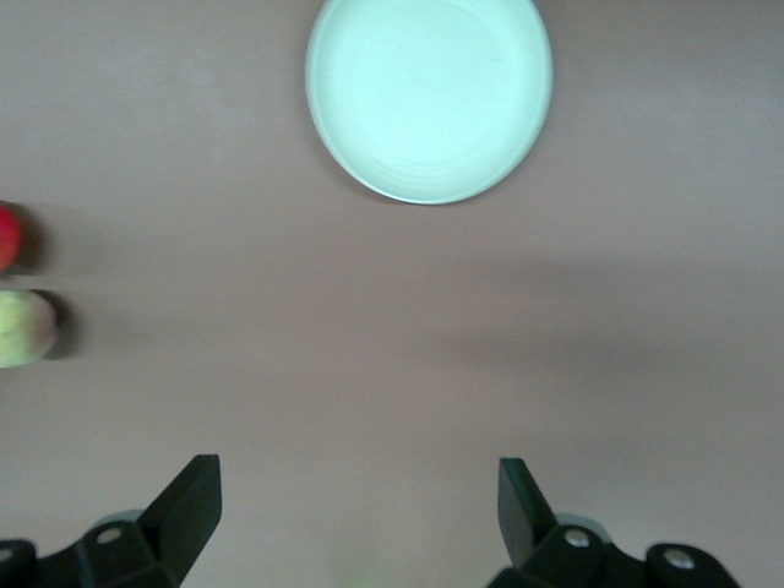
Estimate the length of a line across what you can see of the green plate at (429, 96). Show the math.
True size ~ 23.3 cm
Edge pixels: (308, 102), (549, 102)
Size in the image = 549 - 308 = 241 px
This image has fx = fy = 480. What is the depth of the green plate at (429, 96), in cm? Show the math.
Depth = focal length * true size / size in the image = 480 * 23.3 / 241 = 46.4 cm
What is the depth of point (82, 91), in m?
0.467
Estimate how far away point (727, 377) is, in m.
0.553
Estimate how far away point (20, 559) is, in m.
0.098
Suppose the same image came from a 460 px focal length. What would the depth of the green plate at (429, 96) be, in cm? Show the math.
Depth = focal length * true size / size in the image = 460 * 23.3 / 241 = 44.5 cm
